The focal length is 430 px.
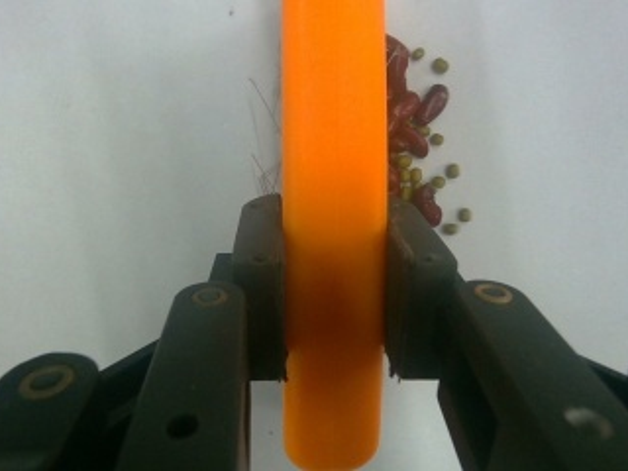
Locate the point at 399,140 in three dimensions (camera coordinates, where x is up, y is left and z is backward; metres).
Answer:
(0.033, -0.029, -0.149)

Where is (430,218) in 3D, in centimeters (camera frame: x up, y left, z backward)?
(0.6, -4.1, -15.2)

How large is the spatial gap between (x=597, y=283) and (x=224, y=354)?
0.15 meters

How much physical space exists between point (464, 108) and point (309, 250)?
0.10 metres

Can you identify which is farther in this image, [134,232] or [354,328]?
[134,232]

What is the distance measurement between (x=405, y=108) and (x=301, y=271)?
0.288 ft

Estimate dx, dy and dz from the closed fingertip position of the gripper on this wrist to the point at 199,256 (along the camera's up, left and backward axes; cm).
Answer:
(-0.1, 4.6, -4.5)

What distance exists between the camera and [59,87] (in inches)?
6.14

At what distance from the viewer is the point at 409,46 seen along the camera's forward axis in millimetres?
151

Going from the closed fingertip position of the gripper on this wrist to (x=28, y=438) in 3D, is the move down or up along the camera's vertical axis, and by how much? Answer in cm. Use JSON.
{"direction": "down", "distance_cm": 1.7}

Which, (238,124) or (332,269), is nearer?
(332,269)

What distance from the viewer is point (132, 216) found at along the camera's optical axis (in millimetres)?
158

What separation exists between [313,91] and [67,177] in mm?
124

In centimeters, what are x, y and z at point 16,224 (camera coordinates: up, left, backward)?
(0.4, 11.6, -16.0)

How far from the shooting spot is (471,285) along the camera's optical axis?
7.6cm

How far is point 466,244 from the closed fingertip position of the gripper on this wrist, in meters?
0.07

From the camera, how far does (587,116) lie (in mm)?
151

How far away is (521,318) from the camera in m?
0.07

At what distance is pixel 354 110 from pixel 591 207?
117 millimetres

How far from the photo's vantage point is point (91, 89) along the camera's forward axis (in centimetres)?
15.6

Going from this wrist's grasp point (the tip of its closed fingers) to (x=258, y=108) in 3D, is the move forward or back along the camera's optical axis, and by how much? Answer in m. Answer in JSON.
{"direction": "forward", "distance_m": 0.041}

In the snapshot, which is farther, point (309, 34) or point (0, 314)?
point (0, 314)

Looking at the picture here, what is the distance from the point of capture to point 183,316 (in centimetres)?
6.6

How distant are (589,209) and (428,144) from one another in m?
0.06

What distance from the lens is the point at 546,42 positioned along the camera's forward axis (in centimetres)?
14.9
